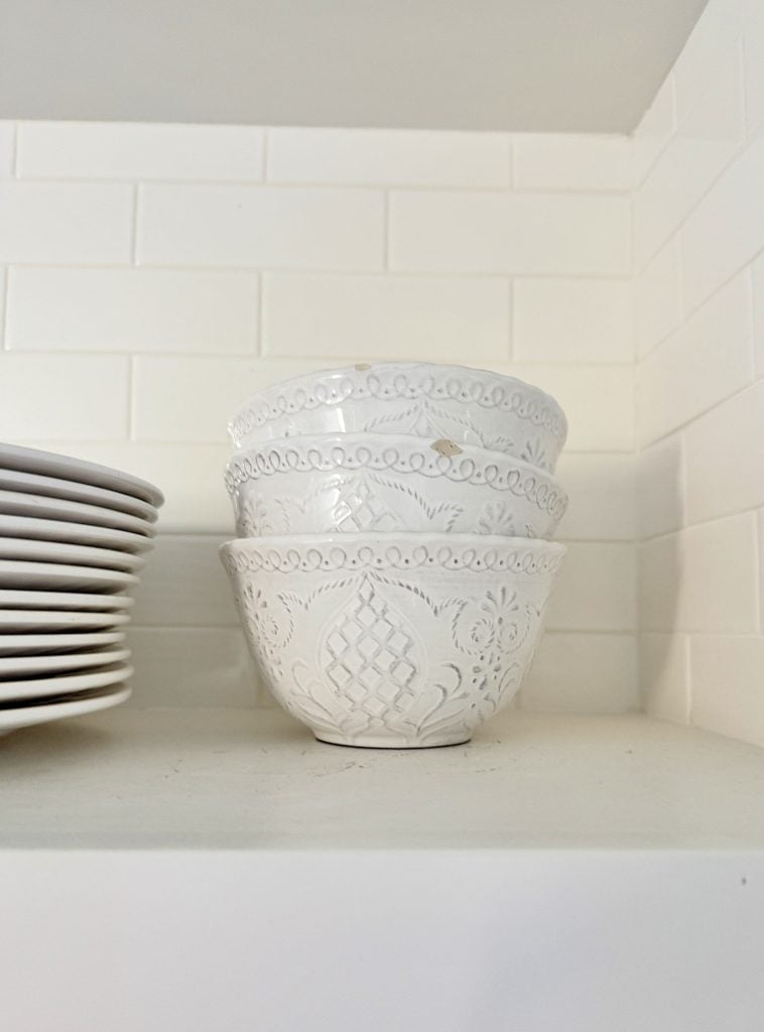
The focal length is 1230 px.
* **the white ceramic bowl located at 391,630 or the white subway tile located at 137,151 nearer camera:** The white ceramic bowl.
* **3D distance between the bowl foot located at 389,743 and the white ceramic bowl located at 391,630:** 2.3in.
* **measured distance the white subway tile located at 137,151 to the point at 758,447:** 16.6in.
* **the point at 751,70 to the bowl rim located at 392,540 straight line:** 11.3in.
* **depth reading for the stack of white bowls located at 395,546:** 20.7in.
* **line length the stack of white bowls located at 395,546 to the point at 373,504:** 0.9in.
